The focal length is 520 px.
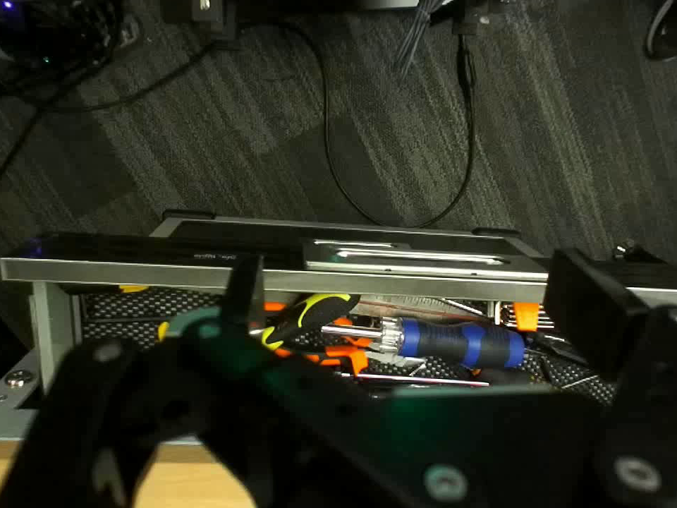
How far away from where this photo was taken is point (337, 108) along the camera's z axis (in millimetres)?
1476

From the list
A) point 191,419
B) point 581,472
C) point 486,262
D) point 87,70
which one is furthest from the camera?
point 87,70

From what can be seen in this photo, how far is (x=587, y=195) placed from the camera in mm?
1553

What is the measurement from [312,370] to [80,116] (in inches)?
62.37

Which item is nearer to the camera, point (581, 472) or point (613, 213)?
point (581, 472)

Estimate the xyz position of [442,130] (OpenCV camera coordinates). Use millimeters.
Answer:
(300, -357, 1494)

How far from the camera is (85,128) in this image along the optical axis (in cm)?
145.5

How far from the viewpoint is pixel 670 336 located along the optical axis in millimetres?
109

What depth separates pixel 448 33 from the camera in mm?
1430

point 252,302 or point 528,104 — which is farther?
point 528,104

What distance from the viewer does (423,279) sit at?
451 millimetres

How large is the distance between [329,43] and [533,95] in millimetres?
596

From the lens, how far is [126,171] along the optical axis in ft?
4.91

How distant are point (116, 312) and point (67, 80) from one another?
1195 millimetres

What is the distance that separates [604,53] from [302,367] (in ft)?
5.46

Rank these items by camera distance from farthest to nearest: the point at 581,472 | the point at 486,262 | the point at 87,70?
the point at 87,70
the point at 486,262
the point at 581,472

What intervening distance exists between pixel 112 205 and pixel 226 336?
1.55 m

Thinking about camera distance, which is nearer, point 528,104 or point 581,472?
point 581,472

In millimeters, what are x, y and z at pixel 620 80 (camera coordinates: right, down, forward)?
(801, -492, 1477)

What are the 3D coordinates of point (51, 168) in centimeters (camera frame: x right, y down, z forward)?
(-82.1, -24.3, 147.8)

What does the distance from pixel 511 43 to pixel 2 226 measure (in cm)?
155.4

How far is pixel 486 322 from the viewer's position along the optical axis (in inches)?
20.99

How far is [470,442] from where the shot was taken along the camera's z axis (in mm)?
81
